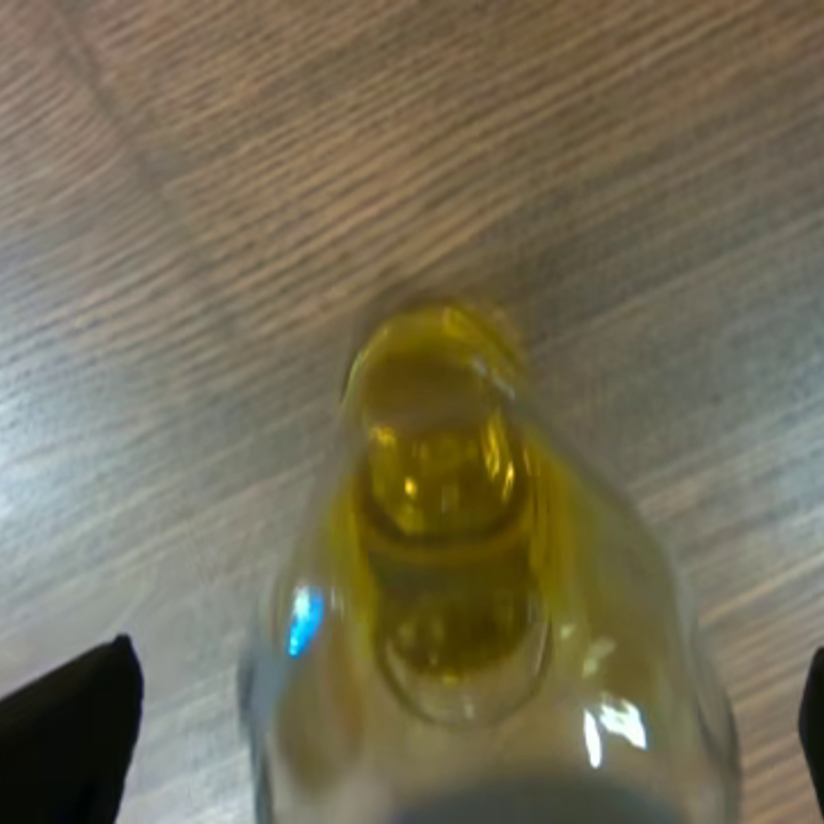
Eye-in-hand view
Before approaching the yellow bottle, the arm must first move 2 mm to the right and 68 mm down.
